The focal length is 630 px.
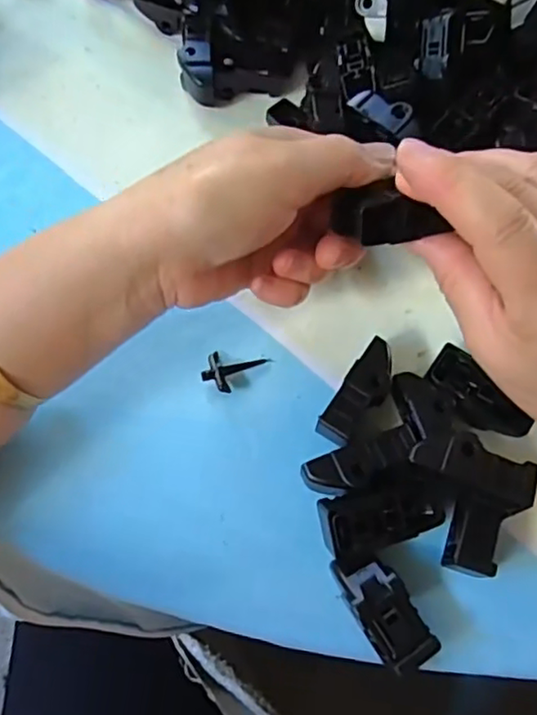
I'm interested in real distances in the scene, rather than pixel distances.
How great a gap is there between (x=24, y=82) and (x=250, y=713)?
438mm

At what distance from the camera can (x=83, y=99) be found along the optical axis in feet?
1.144

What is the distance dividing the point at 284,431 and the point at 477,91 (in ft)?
0.634

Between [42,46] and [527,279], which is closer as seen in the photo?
[527,279]

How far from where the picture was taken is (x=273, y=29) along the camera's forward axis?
339mm

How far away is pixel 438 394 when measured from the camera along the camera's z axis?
271mm

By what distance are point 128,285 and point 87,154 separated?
0.150 meters

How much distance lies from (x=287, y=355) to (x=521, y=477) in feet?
0.380

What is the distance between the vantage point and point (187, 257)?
0.718ft

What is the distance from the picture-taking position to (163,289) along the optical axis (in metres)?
0.227

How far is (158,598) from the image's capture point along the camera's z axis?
0.266m

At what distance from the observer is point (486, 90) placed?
30.6cm

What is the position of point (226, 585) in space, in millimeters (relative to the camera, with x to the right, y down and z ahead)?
(-18, 96, 267)

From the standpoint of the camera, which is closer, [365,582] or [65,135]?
[365,582]

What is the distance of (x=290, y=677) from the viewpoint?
0.624 m

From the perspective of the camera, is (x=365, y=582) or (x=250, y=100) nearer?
(x=365, y=582)

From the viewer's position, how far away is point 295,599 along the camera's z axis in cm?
26.4

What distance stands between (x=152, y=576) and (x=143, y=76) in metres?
0.267

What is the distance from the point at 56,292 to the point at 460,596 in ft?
0.659

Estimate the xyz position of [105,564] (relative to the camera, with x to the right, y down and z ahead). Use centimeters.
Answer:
(-6.9, 8.7, 26.7)

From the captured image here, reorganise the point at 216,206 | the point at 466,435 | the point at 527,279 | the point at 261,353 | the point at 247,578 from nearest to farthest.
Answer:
the point at 527,279 → the point at 216,206 → the point at 466,435 → the point at 247,578 → the point at 261,353

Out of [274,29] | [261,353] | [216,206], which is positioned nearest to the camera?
[216,206]

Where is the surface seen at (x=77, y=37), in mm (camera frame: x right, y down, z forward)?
(-112, -187, 365)
